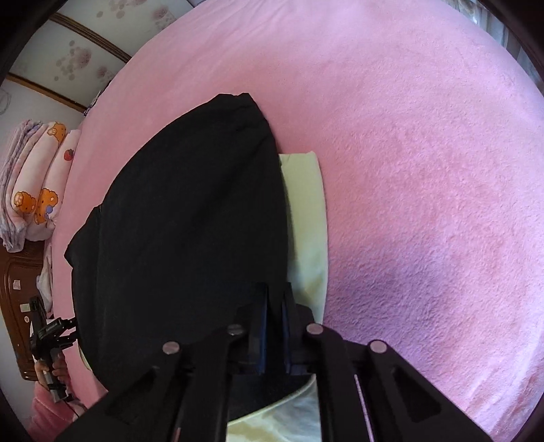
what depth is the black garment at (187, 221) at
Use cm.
14.6
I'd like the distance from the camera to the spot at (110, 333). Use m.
0.159
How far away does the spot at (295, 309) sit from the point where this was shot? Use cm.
8.8
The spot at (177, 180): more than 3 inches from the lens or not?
yes
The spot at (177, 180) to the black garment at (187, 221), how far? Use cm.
3.9
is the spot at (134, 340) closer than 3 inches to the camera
no
